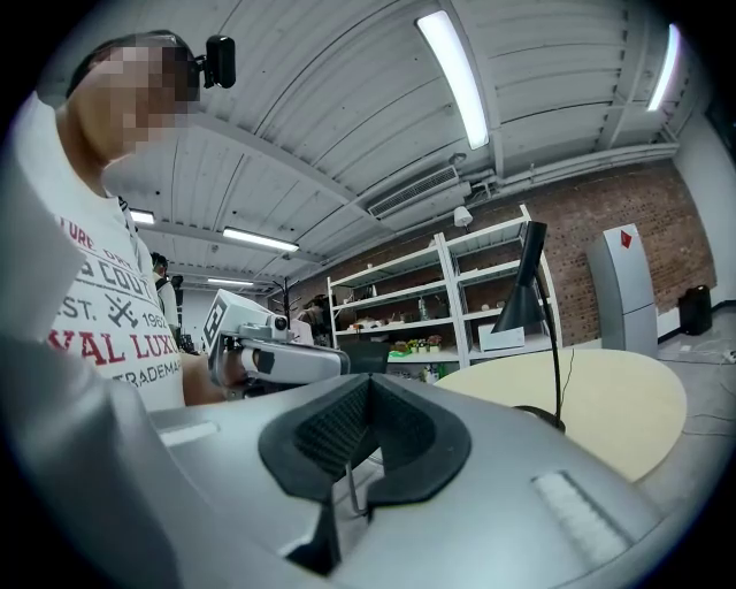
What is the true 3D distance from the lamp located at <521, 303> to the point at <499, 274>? My estimate is 76.5 inches.
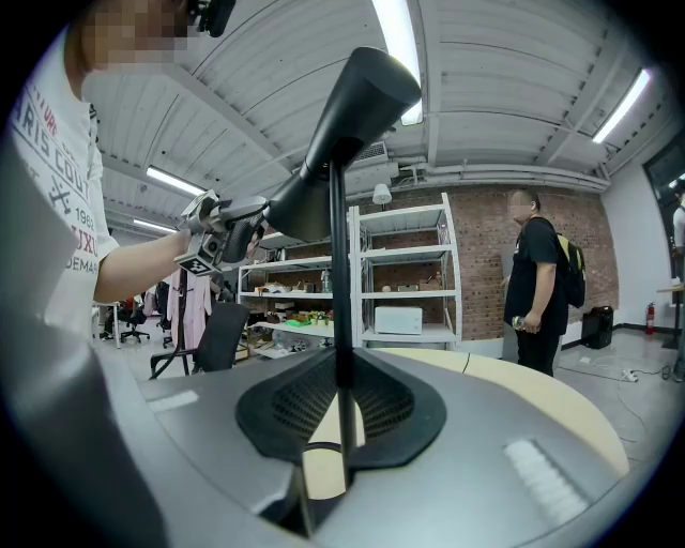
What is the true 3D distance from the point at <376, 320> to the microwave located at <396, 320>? My estimate is 7.5 inches.
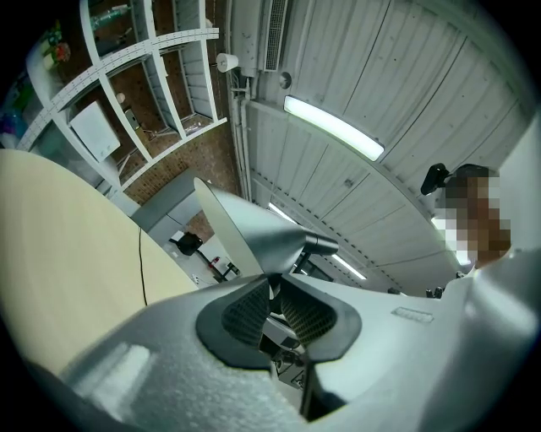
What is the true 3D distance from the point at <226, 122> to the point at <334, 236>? My estimate is 128.7 inches.
